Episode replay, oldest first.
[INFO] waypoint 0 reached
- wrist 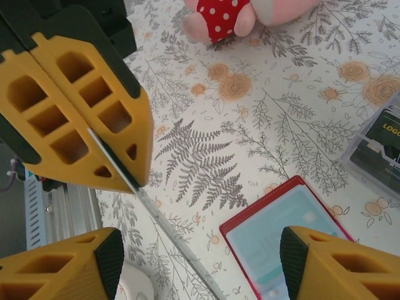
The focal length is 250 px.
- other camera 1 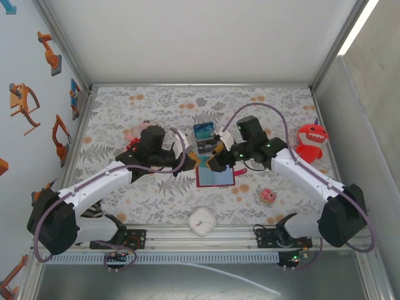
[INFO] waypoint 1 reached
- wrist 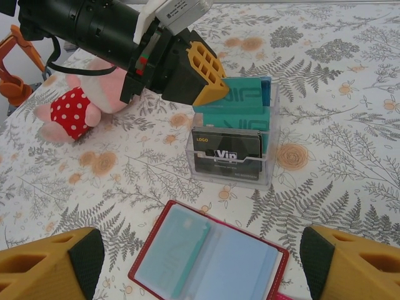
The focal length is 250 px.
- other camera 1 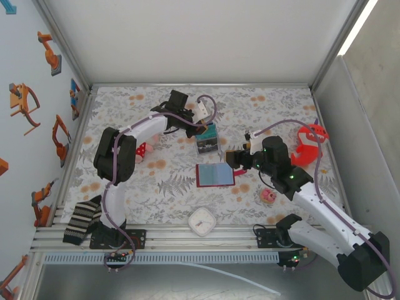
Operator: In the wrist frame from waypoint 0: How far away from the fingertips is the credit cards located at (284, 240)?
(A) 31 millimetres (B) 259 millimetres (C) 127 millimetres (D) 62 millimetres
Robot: (A)
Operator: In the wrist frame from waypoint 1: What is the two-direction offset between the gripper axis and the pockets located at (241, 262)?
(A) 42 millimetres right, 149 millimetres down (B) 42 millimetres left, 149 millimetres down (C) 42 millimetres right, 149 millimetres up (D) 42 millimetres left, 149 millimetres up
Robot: (A)
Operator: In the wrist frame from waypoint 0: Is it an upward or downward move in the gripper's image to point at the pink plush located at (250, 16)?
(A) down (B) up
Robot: (B)
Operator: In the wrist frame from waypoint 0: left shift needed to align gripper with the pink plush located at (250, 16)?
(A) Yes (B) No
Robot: (B)
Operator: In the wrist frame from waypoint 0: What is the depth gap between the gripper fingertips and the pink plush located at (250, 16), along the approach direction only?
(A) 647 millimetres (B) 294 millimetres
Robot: (B)
